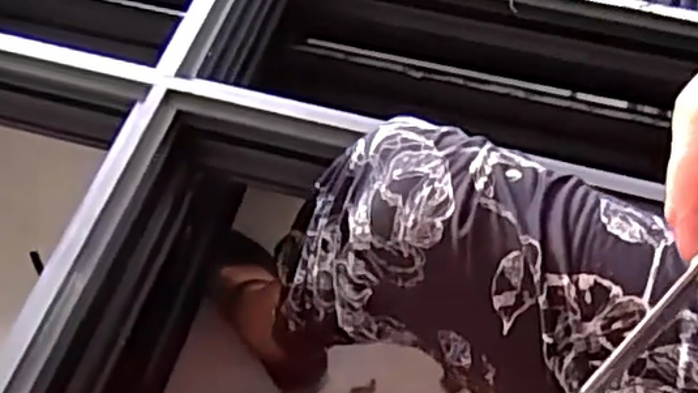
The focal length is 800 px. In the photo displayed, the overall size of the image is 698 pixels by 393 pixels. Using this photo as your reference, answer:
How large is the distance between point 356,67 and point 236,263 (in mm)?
296

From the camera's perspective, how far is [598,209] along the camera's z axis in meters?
0.48

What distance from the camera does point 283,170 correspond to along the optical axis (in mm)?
757

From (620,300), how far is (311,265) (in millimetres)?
268

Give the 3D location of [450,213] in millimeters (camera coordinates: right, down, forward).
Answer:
(64, 11, 495)

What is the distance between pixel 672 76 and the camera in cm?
92.1

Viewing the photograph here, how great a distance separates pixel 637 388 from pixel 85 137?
57.2cm

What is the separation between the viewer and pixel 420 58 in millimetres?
1042

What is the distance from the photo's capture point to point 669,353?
433 mm

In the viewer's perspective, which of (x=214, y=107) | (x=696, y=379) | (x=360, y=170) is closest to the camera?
(x=696, y=379)

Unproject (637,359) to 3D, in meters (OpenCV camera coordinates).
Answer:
(0.164, 0.092, 0.442)

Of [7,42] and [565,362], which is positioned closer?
[565,362]

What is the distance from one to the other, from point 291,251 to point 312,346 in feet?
0.33

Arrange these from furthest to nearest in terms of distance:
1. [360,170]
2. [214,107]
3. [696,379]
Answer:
[214,107] → [360,170] → [696,379]

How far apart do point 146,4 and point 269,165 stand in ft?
1.56

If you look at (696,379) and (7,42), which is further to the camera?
(7,42)

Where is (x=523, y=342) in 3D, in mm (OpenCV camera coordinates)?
(105, 88, 472)

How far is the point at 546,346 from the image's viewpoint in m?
0.46

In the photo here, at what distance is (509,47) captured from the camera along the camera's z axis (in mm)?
965

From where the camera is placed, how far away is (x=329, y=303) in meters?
0.65

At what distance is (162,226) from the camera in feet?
2.31

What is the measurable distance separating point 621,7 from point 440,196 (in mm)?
496
